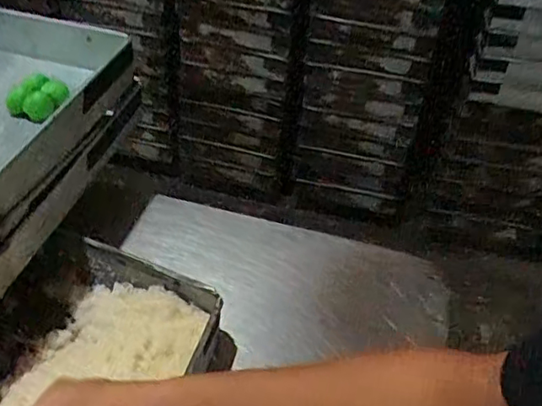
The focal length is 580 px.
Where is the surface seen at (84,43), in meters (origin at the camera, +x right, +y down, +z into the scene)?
(-0.253, -0.216, 0.778)

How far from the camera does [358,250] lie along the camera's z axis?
2.447 ft

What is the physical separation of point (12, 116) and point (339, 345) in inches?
19.06

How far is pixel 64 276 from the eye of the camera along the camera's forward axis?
66.3cm

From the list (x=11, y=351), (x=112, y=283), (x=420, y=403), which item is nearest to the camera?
(x=420, y=403)

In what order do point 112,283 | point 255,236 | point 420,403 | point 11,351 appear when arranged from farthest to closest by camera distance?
point 255,236
point 112,283
point 11,351
point 420,403

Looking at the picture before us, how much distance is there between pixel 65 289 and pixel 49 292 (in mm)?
18

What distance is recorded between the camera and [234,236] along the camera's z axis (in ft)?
2.511

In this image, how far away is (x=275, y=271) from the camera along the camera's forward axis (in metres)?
0.722

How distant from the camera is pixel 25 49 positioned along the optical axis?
82.9 cm

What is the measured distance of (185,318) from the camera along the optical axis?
624mm

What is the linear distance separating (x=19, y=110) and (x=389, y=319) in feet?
1.692

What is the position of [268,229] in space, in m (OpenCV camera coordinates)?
(-0.003, 0.036, 0.782)

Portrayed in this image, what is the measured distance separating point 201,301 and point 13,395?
0.677ft

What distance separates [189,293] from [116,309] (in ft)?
0.288

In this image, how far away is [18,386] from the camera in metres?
0.552

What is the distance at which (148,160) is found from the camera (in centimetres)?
88.2

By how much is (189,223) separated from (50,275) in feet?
0.656

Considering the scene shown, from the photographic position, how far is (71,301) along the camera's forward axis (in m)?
0.651

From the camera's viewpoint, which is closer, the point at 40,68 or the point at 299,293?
the point at 299,293

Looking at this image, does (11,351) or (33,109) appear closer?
(11,351)

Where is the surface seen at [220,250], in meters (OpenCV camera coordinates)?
(-0.065, 0.061, 0.744)

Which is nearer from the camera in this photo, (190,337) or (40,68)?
(190,337)
